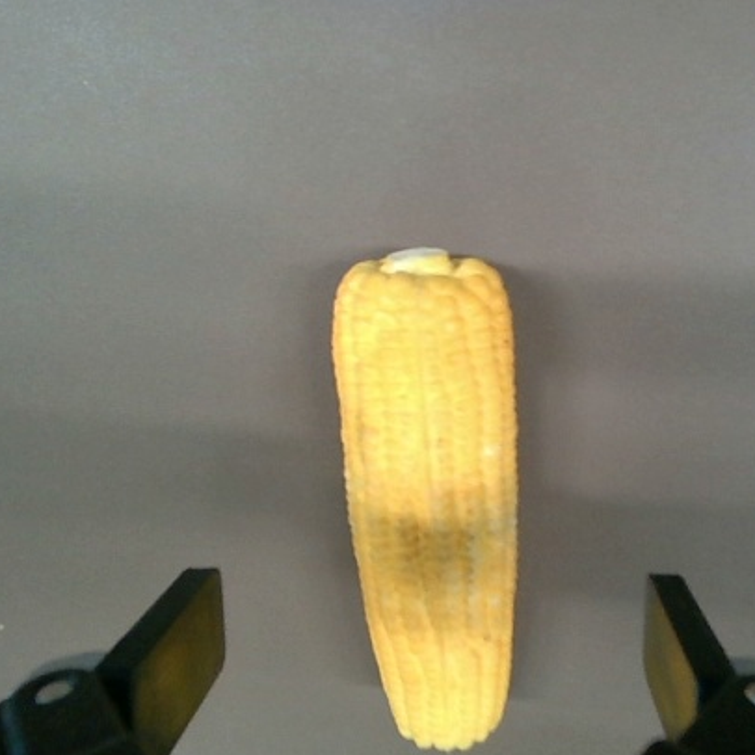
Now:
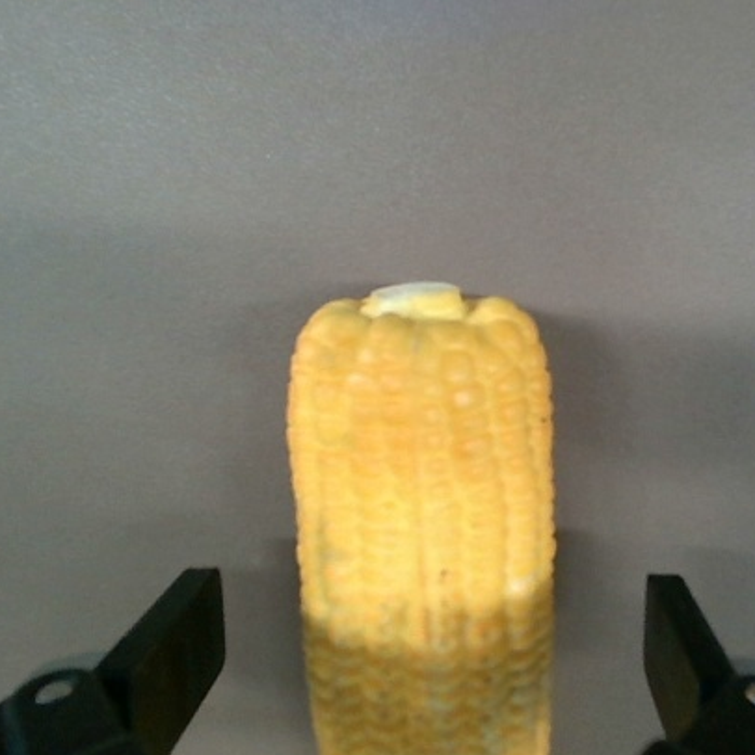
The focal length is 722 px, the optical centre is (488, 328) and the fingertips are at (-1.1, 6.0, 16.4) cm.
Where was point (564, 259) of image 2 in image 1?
[524, 226]
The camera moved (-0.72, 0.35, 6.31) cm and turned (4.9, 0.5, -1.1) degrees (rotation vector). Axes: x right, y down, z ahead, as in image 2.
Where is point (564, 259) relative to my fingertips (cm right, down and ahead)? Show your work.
Same point in image 1: (524, 226)
Lens distortion: small
Without the rotation = (524, 226) rotated by (-4.9, -0.5, 1.1) degrees = (519, 289)
Disparity in x = 519 - 564 = -45 px
Pixels from centre = 519 - 488 = 31 px
Depth = (focal length * move right - pixels from centre * move ahead) / disparity = (722 * (-0.72) - 31 * 6.31) / (-45) = (-519.84 - 195.61) / (-45) = -715.45 / (-45) = 15.9 cm
Right of the camera = (x - centre x) * depth / focal length = (564 - 488) * 15.9 / 722 = 1.7 cm
Down from the camera = (y - centre y) * depth / focal length = (259 - 328) * 15.9 / 722 = -1.5 cm
Offset = (right, down, depth) - fingertips = (1.7, -1.5, 15.9) - (-1.1, 6.0, 16.4) = (2.8, -7.5, -0.5) cm
Between the fingers? no
